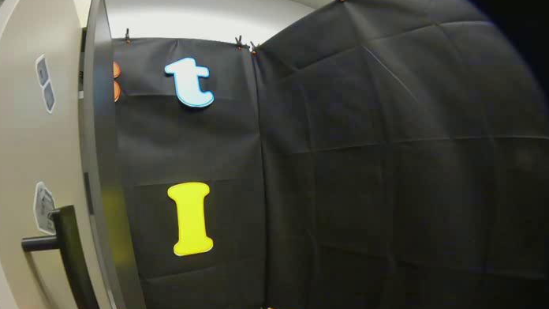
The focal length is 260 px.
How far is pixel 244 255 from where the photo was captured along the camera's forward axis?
1060mm

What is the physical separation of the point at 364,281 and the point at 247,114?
37.19 inches

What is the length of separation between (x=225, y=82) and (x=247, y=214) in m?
0.722

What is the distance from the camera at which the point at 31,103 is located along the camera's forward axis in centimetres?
11.9

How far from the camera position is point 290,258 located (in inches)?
40.37

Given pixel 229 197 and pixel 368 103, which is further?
pixel 229 197

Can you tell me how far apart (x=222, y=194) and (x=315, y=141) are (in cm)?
46.4

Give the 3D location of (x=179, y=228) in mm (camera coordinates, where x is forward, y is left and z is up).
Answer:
(917, 375, -336)

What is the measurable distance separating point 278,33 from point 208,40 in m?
0.375

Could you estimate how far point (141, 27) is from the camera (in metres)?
1.034

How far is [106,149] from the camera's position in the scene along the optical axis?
353 millimetres

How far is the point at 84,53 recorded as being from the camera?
0.981ft

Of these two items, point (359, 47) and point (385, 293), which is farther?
point (359, 47)

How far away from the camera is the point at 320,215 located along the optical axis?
3.035ft

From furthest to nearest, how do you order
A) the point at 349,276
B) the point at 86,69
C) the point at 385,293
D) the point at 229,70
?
the point at 229,70
the point at 349,276
the point at 385,293
the point at 86,69

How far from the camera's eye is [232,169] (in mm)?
1108

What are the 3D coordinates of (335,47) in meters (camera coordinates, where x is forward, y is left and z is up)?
(0.863, -0.258, 0.452)

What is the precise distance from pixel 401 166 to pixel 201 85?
90.3cm

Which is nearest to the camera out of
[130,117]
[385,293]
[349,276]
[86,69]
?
[86,69]

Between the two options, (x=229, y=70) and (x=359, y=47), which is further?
(x=229, y=70)

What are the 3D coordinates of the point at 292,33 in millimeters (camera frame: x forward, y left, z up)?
(1050, -128, 626)

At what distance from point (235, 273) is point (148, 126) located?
834 millimetres

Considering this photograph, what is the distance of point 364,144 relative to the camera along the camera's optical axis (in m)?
0.791
